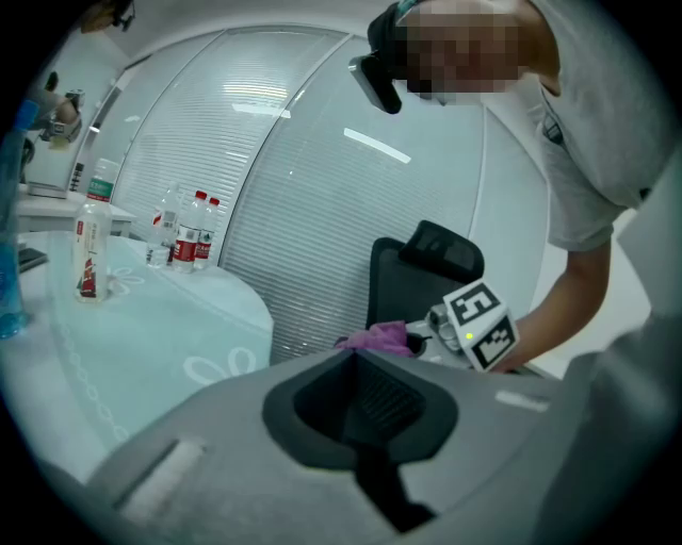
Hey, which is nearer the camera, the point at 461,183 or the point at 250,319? the point at 250,319
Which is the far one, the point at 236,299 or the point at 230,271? the point at 230,271
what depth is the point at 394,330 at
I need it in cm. ~21.3 cm
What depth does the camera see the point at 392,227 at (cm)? ~71.4 cm
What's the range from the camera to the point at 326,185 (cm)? ~65.1 cm
